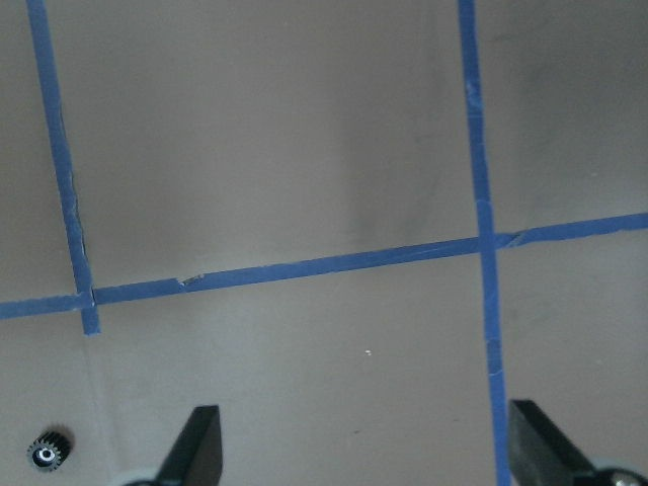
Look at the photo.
**Relative to the TCP, is the small toothed bearing gear off to the right? (Y/N)**
N

**Distance from the jaw tips to the small toothed bearing gear along the approach axis?**
157 mm

**Tell me whether the small toothed bearing gear is above or below the gripper axis in the wrist view, and how far.**
Down 107 mm

